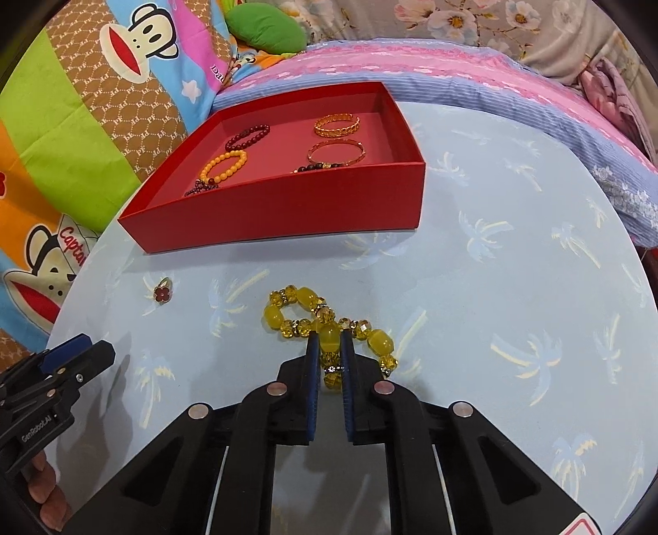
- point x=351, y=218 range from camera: 15.5 centimeters
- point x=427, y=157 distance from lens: 21.1 centimeters
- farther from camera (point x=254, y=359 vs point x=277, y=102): point x=277, y=102
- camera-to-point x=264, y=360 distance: 12.9 centimeters
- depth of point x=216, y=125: 29.4 centimeters
